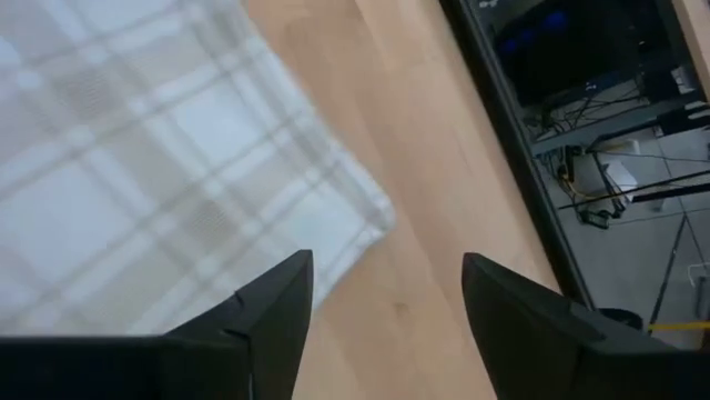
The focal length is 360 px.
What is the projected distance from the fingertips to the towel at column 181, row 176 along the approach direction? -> I'd say 6.9cm.
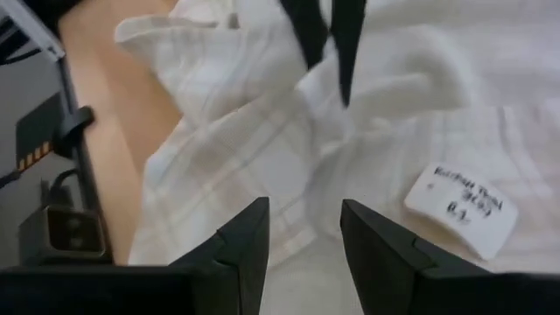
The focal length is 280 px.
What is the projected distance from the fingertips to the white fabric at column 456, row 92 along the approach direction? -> I'd say 9.9cm.
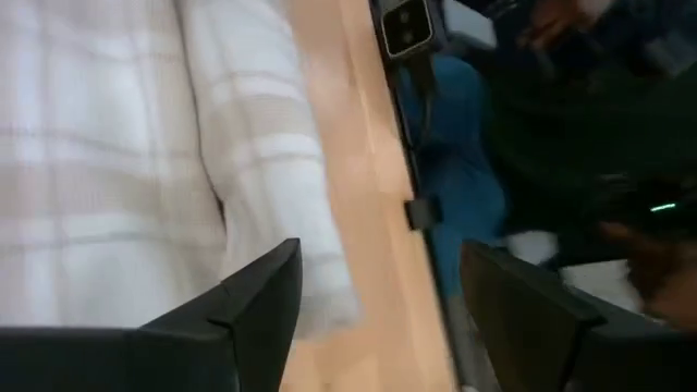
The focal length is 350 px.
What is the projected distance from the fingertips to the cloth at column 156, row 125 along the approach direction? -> I'd say 6.4cm.
